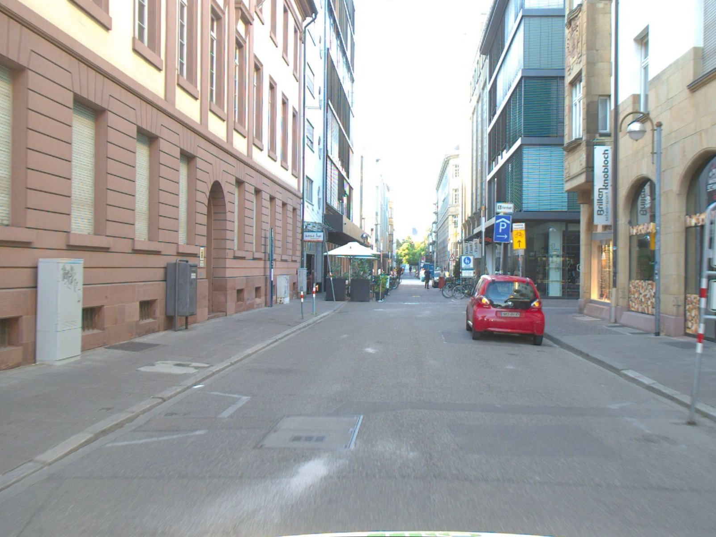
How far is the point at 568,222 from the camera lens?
119 ft

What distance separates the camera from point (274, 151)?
29.2 m

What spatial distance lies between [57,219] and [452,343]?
27.0 feet

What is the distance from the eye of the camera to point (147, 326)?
15.1 meters

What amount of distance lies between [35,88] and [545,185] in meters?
29.2

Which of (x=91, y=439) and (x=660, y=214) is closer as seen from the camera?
(x=91, y=439)

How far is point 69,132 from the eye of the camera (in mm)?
11623

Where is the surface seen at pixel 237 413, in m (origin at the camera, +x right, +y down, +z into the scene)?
(-1.35, 1.55, 8.15)

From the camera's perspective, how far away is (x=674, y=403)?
906cm

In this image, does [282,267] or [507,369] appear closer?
[507,369]

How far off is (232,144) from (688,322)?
536 inches

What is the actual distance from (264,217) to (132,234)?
41.8ft

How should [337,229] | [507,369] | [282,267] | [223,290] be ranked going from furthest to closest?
[337,229]
[282,267]
[223,290]
[507,369]

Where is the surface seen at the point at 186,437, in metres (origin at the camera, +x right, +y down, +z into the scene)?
(-1.63, 1.54, 6.97)

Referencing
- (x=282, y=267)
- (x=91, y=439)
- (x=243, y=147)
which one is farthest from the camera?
(x=282, y=267)

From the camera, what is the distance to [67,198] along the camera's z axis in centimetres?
1159

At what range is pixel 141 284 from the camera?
14807 mm

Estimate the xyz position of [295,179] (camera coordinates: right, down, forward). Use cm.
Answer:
(-296, -401, 3416)

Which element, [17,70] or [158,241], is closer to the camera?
[17,70]

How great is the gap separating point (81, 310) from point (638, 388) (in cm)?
842

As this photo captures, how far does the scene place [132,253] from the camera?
14302mm

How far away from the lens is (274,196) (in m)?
28.9

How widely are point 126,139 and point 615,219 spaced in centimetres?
1325
